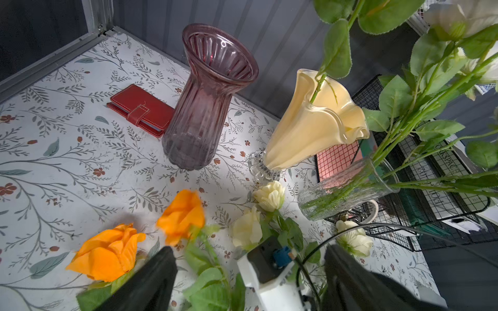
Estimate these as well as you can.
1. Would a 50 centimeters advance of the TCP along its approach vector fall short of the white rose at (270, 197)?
No
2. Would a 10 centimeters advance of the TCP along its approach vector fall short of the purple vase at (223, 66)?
Yes
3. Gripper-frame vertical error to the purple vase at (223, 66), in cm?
Up 8.2 centimeters
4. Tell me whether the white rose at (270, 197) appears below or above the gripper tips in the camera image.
Above
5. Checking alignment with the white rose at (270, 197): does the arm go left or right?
Right
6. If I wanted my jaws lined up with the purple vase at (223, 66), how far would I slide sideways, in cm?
Left 3.6 centimeters
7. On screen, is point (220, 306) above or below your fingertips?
Below
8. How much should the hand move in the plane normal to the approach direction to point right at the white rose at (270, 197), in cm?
Right 4.4 centimeters, down 13.8 centimeters
